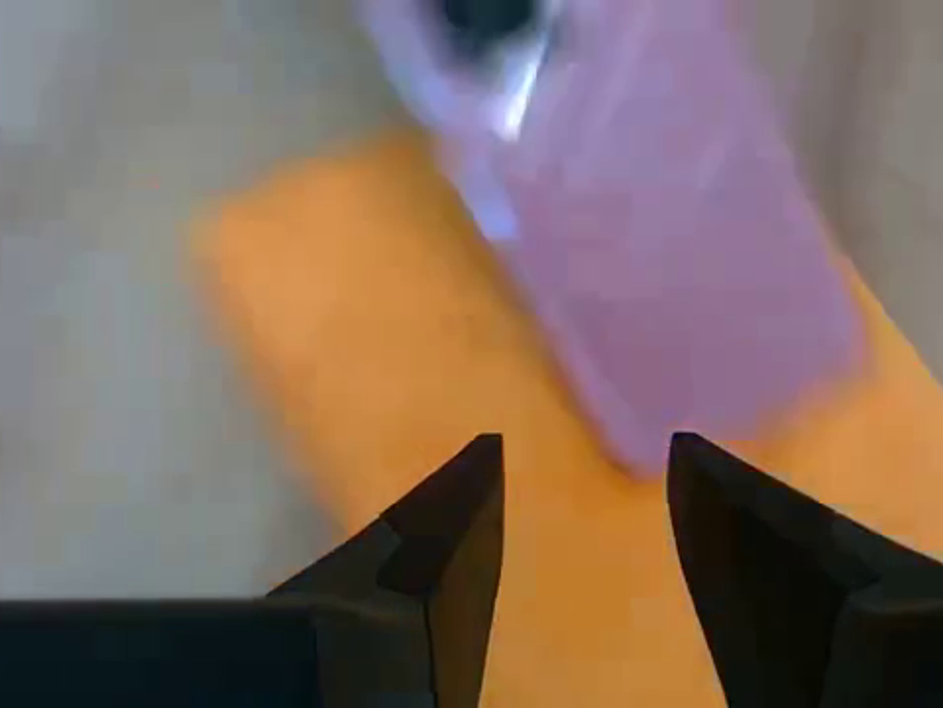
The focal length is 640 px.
> How far should you strafe to line up with the orange fabric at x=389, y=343? Tell me briefly.
4.9 centimetres to the left.
> Quick one: depth of the orange fabric? Answer in a sentence.
It's about 16.8 centimetres away.
> What is the distance between the camera and the pink phone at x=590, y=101? Tell me briefly.
Looks like 18.3 centimetres.
> In camera terms, does the TCP go up or down to point at the pink phone? Answer in a sentence.
Nudge it up.
